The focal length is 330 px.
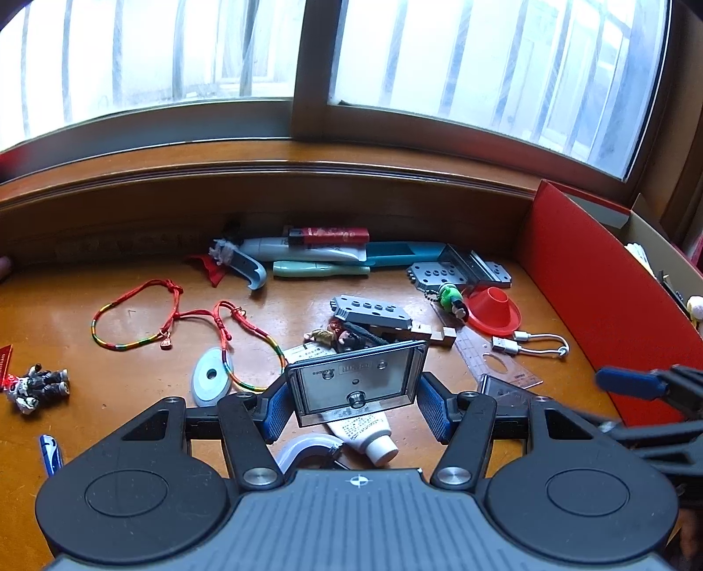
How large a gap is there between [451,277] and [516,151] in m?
0.274

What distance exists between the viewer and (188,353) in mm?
233

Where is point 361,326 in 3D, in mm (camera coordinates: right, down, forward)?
(3, 21, 268)

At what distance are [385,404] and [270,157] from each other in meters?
0.283

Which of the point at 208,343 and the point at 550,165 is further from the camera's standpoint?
the point at 550,165

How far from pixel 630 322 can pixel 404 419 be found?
9.39 inches

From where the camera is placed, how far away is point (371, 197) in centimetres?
34.0

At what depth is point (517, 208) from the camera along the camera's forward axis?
1.261 feet

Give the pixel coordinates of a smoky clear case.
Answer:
(356, 380)

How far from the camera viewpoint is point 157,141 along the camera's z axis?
0.352 metres

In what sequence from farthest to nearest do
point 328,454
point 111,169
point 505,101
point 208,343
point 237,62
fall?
point 505,101 → point 237,62 → point 111,169 → point 208,343 → point 328,454

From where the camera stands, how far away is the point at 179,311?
0.263m

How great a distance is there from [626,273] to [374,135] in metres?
0.342

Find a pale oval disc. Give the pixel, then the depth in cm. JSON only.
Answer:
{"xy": [211, 381], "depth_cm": 21.3}

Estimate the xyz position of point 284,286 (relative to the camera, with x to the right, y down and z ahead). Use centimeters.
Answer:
(-7.0, -1.4, 30.9)

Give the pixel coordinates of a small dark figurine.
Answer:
(41, 387)

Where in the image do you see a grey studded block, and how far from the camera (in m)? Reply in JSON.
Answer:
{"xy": [373, 311], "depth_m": 0.267}

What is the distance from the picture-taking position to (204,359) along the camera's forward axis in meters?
0.226

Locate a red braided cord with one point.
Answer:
(175, 316)

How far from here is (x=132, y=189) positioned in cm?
26.8

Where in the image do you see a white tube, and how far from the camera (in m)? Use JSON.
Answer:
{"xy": [367, 435], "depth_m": 0.187}

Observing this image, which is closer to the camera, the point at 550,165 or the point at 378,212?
the point at 378,212

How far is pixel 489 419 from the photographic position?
84mm
